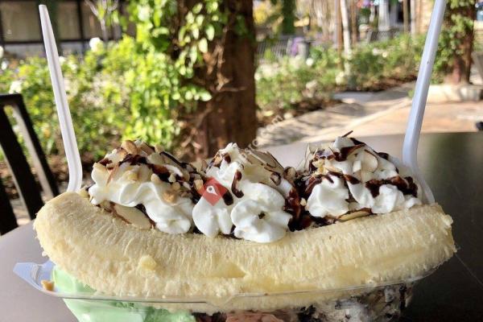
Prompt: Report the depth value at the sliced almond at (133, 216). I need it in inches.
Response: 13.9in

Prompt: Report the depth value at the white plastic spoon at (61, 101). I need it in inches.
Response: 14.3in

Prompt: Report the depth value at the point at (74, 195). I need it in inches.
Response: 14.3in

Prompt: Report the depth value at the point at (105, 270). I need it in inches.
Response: 13.1in

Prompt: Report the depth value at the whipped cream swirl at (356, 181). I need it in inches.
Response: 13.9in

